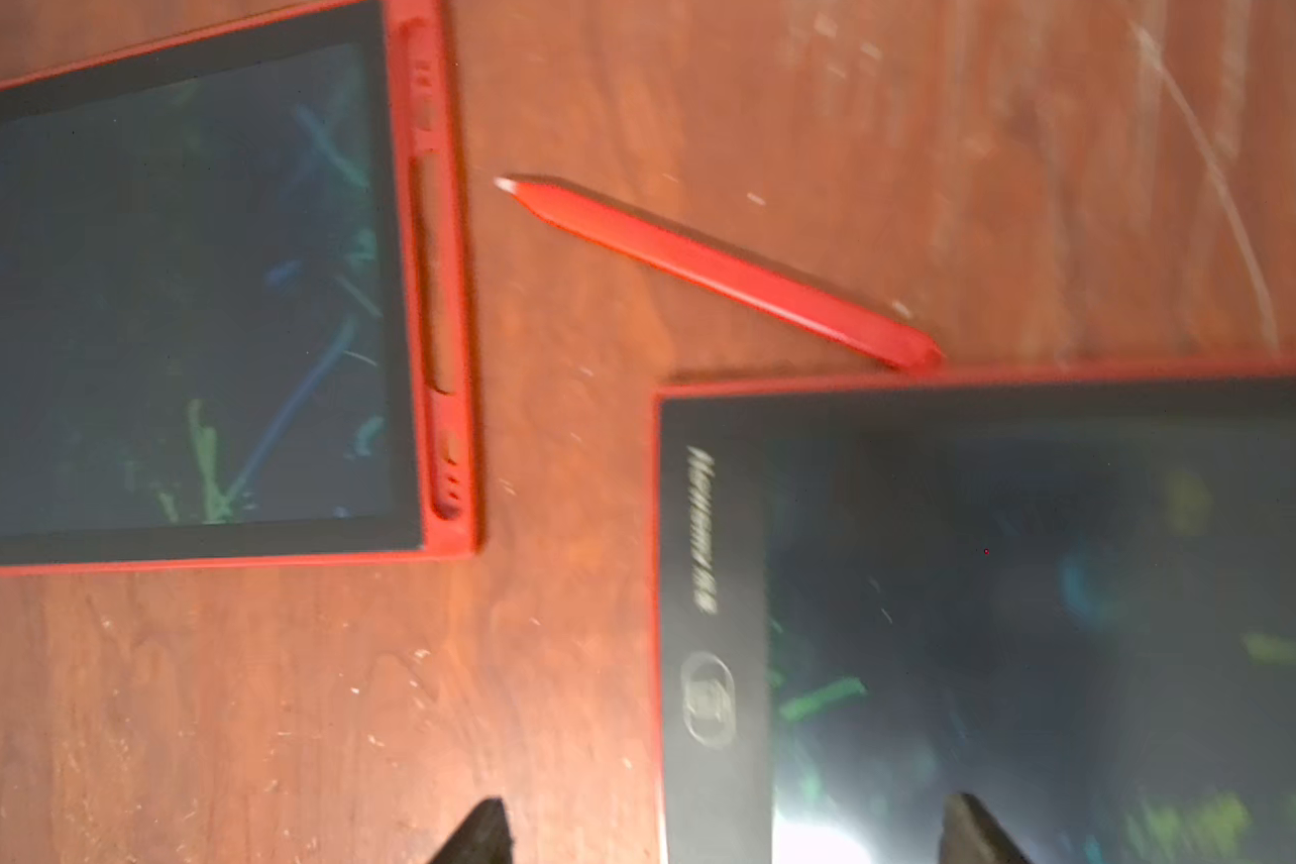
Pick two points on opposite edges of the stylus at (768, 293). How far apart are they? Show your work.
True size ~ 11.8 cm
Edge pixels: (496, 182), (941, 363)
Size in pixels = sqrt((941 - 496)**2 + (363 - 182)**2) = 480 px
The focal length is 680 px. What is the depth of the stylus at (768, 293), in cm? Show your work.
Depth = focal length * true size / size in pixels = 680 * 11.8 / 480 = 16.7 cm
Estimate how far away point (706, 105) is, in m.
0.162
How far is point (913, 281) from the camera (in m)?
0.154
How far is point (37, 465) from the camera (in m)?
0.209
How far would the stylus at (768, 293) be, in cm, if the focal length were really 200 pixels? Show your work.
Depth = focal length * true size / size in pixels = 200 * 11.8 / 480 = 4.9 cm
